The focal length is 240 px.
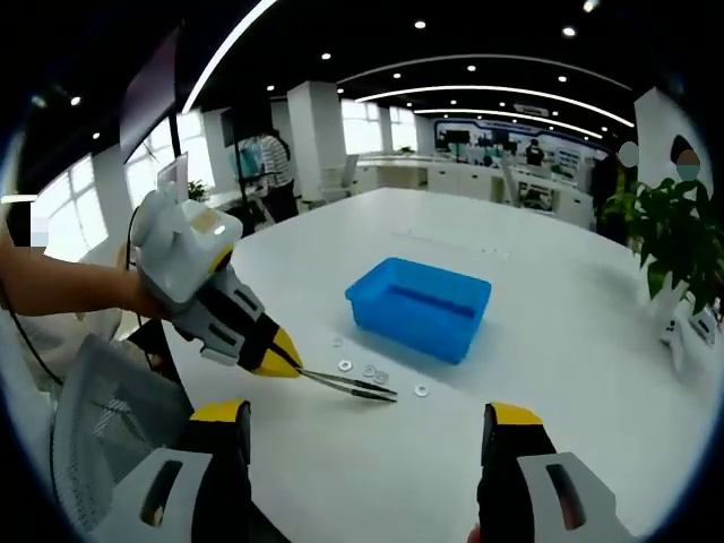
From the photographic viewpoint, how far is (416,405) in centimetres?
22.1

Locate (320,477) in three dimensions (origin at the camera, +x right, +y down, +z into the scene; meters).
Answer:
(-0.039, 0.167, 0.161)

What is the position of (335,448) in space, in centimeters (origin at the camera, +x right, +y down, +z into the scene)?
(-2.8, 14.9, 18.7)

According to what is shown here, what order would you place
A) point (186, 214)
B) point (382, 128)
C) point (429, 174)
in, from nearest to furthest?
point (186, 214)
point (429, 174)
point (382, 128)

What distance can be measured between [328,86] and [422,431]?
462.6 centimetres

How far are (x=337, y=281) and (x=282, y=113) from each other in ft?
16.353

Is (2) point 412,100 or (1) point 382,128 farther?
(1) point 382,128

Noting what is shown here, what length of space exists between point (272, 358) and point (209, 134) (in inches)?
184.00

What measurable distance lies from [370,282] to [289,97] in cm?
446.9

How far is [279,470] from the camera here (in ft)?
0.542

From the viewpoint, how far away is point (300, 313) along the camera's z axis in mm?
364

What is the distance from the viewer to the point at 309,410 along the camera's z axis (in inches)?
8.84

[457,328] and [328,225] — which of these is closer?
[457,328]

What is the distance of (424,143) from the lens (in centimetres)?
537.0

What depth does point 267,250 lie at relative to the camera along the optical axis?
1.983 feet

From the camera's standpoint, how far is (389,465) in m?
0.170

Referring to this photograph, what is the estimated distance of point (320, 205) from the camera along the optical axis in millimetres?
2394
